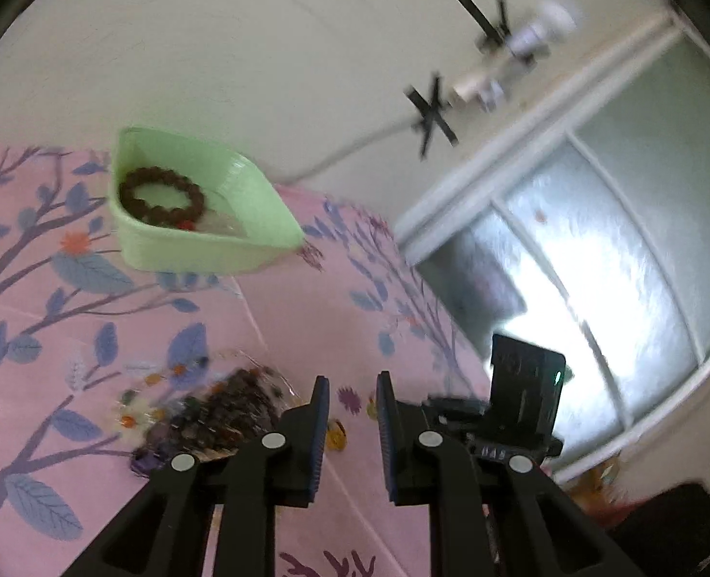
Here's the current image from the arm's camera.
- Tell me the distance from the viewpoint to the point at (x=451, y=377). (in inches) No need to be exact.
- 17in.
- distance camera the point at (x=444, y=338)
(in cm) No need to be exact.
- 51cm.
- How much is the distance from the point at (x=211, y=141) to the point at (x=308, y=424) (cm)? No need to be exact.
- 32cm.
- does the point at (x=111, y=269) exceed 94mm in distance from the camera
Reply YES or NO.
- YES.
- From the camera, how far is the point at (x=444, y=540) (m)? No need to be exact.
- 0.04m.
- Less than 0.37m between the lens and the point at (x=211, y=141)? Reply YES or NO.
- YES.
